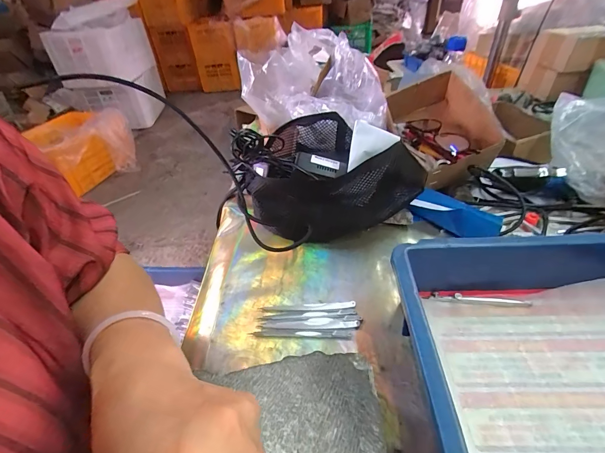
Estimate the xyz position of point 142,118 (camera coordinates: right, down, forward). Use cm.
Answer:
(-114.6, -77.0, 230.0)

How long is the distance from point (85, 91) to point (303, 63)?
2.356m

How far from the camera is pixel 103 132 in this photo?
6.016 feet

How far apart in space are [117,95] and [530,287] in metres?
2.681

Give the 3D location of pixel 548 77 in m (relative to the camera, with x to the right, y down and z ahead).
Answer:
(0.573, -0.347, 0.750)

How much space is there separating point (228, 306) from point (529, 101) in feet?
2.802

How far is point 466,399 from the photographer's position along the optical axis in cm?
27.9

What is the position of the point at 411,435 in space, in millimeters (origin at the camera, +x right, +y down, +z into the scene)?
(91, 173, 267)

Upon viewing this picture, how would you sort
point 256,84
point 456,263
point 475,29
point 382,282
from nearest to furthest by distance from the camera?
1. point 456,263
2. point 382,282
3. point 256,84
4. point 475,29

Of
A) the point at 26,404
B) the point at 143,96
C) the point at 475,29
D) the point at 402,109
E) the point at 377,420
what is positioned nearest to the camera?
the point at 26,404

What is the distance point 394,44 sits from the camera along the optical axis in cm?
173.1

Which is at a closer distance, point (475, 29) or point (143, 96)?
point (475, 29)

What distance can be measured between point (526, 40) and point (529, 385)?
1.145 m

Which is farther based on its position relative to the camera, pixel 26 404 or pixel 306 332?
pixel 306 332

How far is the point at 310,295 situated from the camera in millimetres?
376

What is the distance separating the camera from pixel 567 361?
29.6 centimetres

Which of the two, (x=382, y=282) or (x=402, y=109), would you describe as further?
(x=402, y=109)

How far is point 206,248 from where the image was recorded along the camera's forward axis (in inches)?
50.30

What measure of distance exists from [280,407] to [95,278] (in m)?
0.183

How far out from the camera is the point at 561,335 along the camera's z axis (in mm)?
317

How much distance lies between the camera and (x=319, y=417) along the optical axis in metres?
0.228

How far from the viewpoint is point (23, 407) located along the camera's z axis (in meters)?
0.169

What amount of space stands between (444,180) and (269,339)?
1.069 feet
